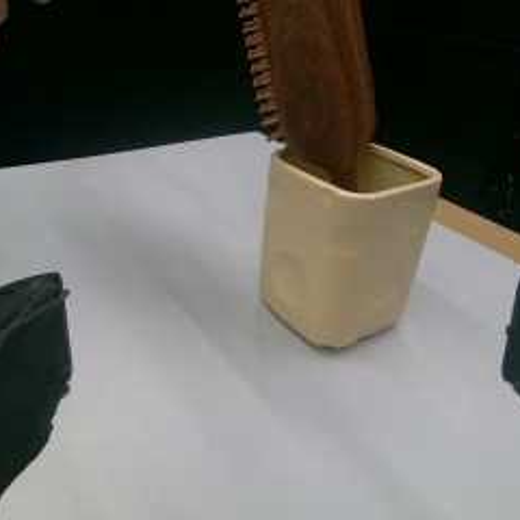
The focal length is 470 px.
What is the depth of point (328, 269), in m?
0.263
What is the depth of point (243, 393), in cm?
26.8
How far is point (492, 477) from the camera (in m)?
0.229
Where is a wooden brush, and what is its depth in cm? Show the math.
Position in the image: (304, 33)
Opposite edges: (258, 101), (372, 84)
Apparent size = √((372 - 258)² + (101 - 84)²) = 115 px
Real size ≈ 6.5 cm
Depth = focal length × real size / apparent size = 470 × 6.5 / 115 = 26.6 cm
